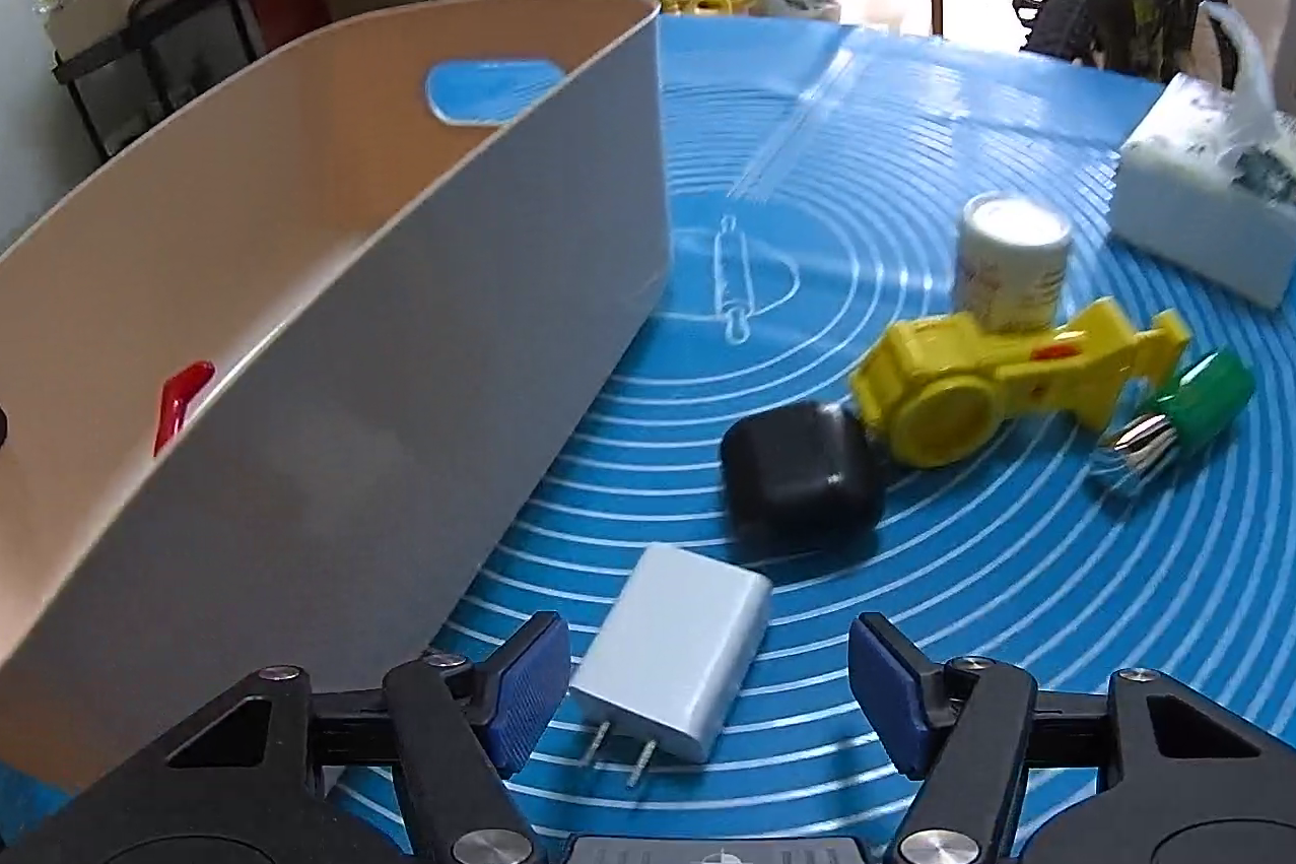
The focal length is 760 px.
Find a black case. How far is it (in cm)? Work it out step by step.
Pixel: (802, 484)
Endpoints: (723, 487), (881, 466)
Apparent size = √((881 - 723)² + (487 - 466)²) = 159 px
True size ≈ 4.4 cm
Depth = focal length × true size / apparent size = 760 × 4.4 / 159 = 21.0 cm
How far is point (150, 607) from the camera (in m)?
0.099
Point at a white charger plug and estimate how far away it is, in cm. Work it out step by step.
Pixel: (675, 657)
Endpoints: (630, 737), (715, 560)
Apparent size = √((715 - 630)² + (737 - 560)²) = 196 px
True size ≈ 4.8 cm
Depth = focal length × true size / apparent size = 760 × 4.8 / 196 = 18.6 cm
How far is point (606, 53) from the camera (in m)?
0.180
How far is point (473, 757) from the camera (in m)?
0.071
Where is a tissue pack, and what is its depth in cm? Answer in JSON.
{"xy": [1213, 210], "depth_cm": 25.6}
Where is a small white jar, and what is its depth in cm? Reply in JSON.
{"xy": [1015, 261], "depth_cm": 20.4}
